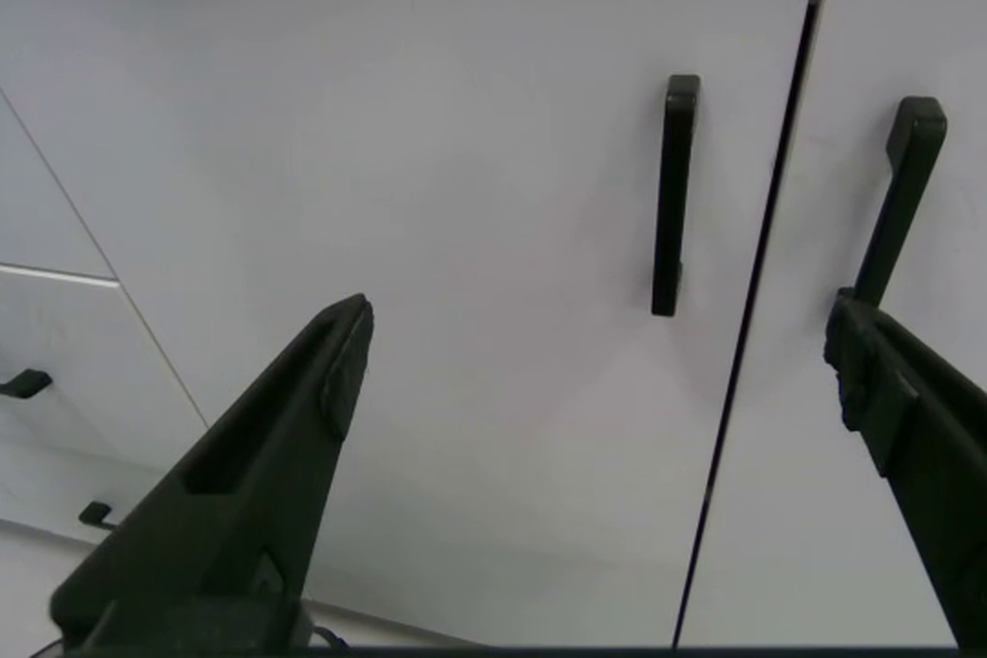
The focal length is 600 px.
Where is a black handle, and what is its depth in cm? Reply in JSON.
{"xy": [684, 83], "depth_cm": 22.1}
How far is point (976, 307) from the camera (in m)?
0.248
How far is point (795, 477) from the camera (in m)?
0.333
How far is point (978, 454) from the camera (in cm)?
8.1
